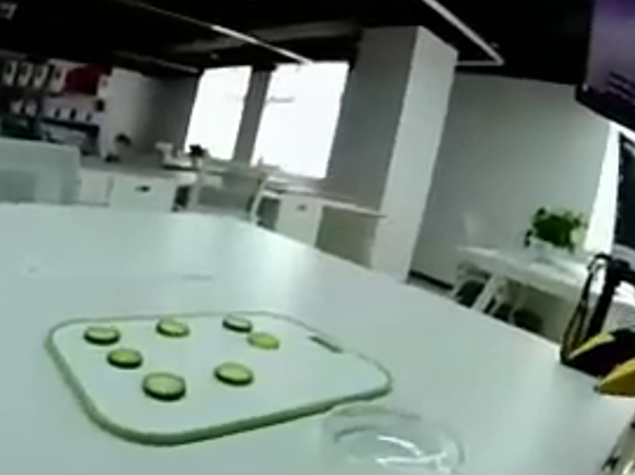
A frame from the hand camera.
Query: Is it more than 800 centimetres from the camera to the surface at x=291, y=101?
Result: no
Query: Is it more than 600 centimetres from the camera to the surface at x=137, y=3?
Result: no
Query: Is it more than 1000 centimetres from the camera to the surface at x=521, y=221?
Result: no
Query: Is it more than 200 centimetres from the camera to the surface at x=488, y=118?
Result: yes
